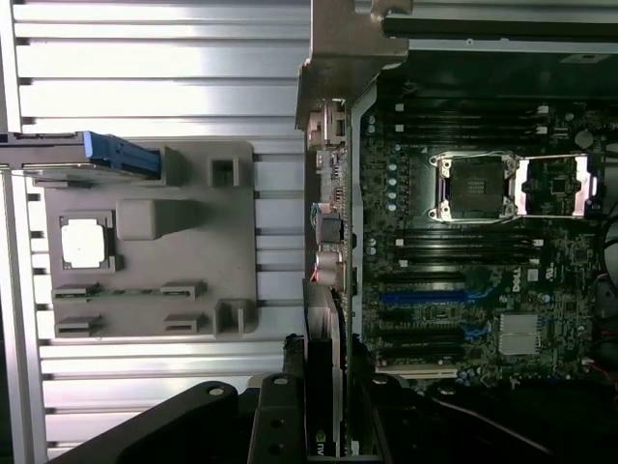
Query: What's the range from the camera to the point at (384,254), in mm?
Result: I'd say 402mm.
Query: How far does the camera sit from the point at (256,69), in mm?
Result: Roughly 398mm.
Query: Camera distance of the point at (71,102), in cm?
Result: The point at (71,102) sits about 39.7cm away.
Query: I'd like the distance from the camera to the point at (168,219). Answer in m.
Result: I'd estimate 0.306m.
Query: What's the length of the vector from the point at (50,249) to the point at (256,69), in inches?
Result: roughly 11.4in
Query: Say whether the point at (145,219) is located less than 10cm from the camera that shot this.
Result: No
